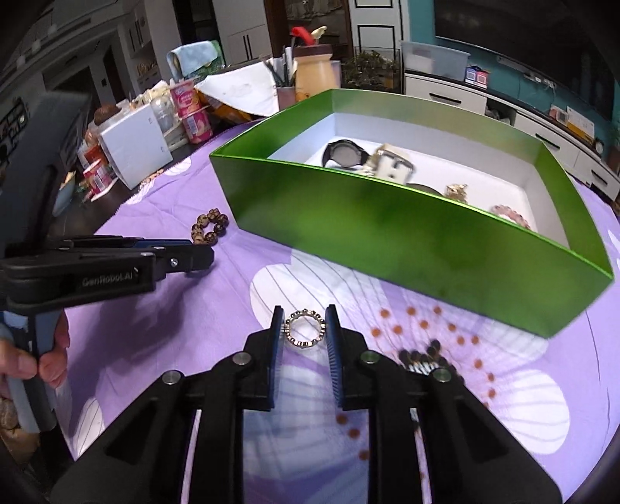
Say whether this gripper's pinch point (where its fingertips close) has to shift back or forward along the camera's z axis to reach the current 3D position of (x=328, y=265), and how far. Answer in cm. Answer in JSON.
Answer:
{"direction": "forward", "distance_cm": 3.6}

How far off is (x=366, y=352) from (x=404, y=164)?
0.112 metres

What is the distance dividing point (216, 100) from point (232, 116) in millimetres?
49

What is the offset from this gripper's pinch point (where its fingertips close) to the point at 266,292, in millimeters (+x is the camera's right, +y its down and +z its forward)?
(-28, -10, 27)

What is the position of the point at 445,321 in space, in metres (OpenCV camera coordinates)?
(0.087, 0.043, 0.126)

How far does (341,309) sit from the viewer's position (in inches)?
5.61

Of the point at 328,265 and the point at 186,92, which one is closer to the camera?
the point at 328,265

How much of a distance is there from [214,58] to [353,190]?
62.9cm

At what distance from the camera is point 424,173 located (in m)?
0.226

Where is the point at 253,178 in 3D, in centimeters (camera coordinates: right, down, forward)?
(-3.4, -4.7, 14.3)

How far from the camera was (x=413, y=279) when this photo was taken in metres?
0.134

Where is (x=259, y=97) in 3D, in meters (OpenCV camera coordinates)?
(-0.082, -0.274, 0.352)

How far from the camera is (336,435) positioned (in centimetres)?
9.4

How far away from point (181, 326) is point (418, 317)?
0.157 meters

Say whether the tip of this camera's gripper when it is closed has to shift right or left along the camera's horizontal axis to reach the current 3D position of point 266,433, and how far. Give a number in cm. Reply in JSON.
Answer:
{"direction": "left", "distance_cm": 2.2}

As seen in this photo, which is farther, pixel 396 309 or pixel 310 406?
pixel 396 309

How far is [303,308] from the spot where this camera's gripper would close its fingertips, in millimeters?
17

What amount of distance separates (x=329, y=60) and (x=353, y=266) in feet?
1.097

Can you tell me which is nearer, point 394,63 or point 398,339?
point 398,339

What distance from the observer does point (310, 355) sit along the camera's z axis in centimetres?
12.6

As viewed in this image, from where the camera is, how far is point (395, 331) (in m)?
0.128

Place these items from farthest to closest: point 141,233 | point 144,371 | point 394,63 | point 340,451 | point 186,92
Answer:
point 394,63, point 186,92, point 141,233, point 144,371, point 340,451

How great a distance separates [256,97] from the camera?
0.352 meters

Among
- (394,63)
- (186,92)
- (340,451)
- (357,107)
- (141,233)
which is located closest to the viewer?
(340,451)

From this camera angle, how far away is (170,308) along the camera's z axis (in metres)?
0.156

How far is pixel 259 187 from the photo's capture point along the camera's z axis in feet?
0.482

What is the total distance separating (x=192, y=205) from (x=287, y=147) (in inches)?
4.73
